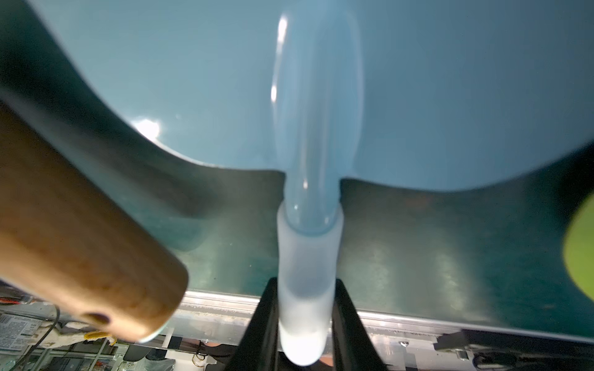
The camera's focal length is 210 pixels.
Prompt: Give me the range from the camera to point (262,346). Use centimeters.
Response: 6.3 cm.

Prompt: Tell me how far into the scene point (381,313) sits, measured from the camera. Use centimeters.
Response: 16.9 cm.

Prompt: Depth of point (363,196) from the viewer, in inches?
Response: 2.6 in.

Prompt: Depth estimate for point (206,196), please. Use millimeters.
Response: 74 mm.

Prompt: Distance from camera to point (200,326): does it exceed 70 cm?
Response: No.

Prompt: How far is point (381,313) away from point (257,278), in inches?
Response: 4.3 in.

